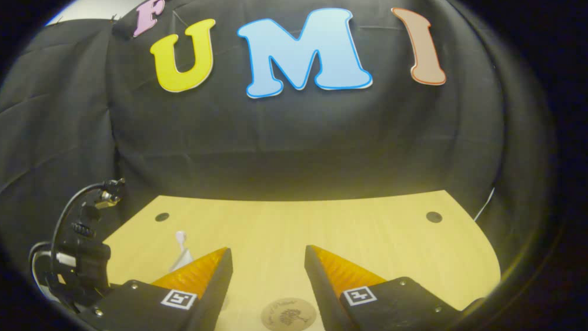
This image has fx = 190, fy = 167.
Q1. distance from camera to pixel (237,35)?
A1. Approx. 45.0 centimeters

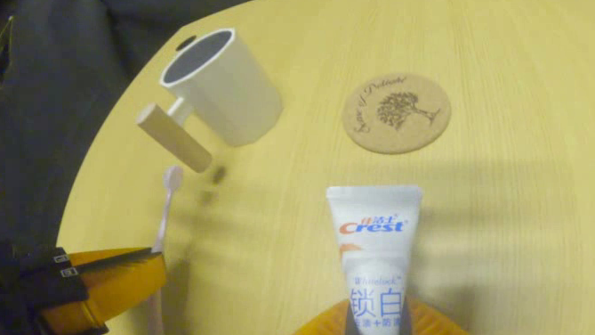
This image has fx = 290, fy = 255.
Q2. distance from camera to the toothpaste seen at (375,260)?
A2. Approx. 11.5 centimeters

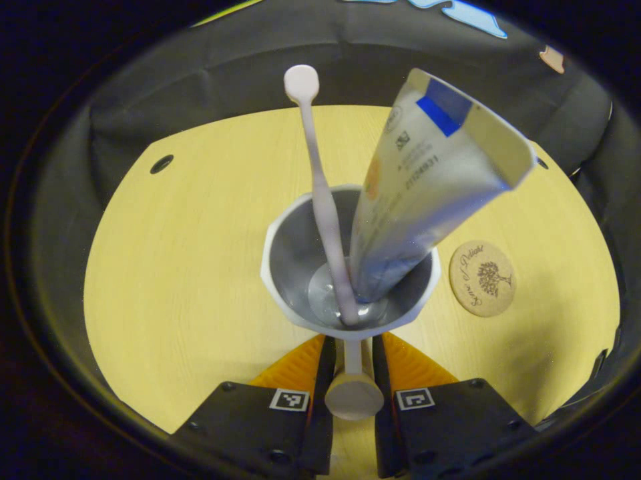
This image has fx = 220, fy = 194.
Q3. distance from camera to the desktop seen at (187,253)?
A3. Approx. 21.7 centimeters

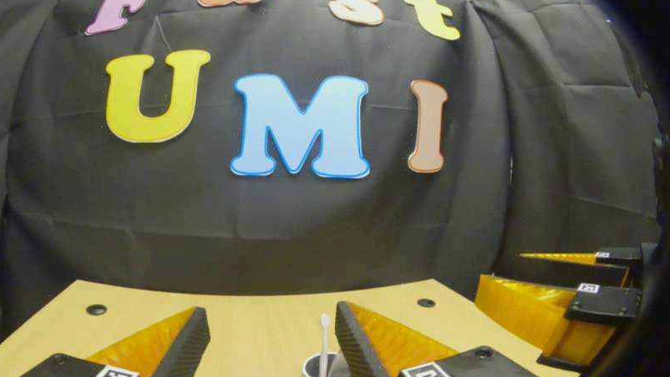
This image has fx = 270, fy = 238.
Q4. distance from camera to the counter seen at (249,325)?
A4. Approx. 51.4 centimeters

